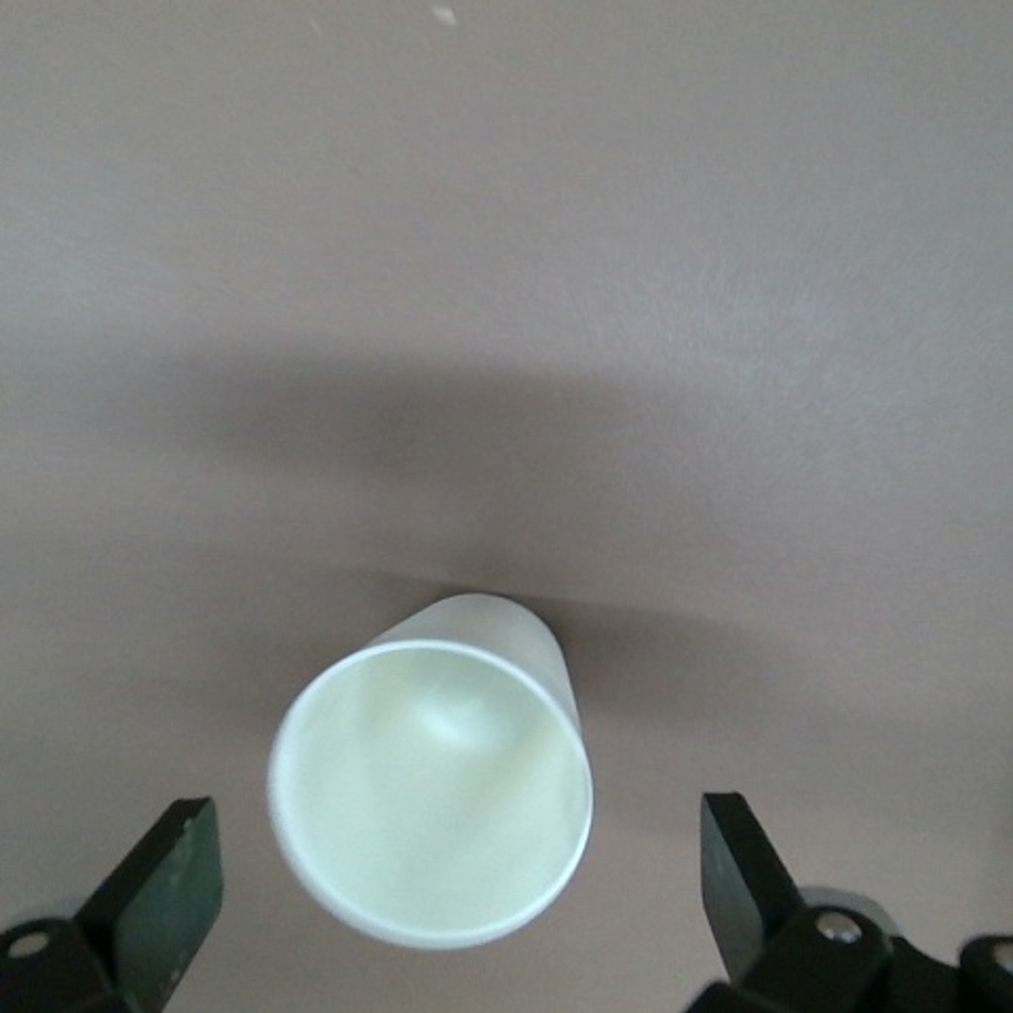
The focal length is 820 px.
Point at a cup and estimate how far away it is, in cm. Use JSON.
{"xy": [478, 722], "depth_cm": 26.1}
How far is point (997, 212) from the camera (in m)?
0.228
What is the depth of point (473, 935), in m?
0.188
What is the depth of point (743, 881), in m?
0.119
